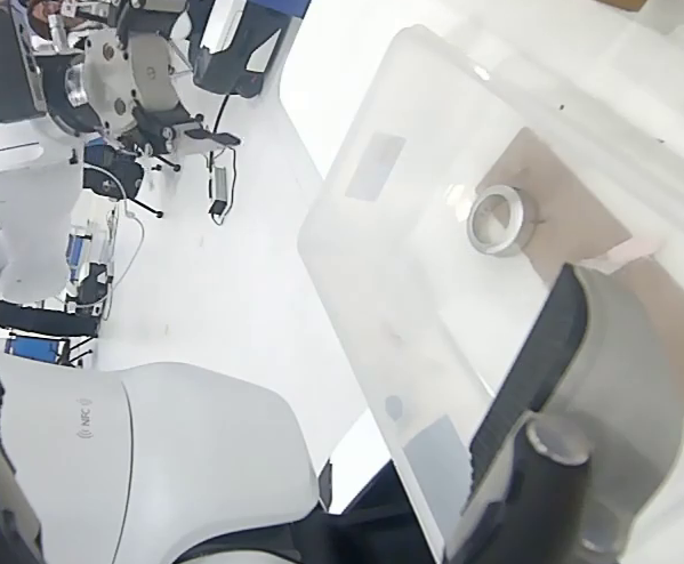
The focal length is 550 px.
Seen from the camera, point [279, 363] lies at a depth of 1.96 m.
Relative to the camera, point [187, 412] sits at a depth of 0.49 m.
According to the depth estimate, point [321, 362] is 1.76 m from the camera.
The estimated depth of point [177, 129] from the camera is 0.37 m.
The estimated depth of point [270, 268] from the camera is 2.14 m.
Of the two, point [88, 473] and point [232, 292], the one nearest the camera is point [88, 473].
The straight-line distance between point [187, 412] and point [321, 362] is 1.28 m.
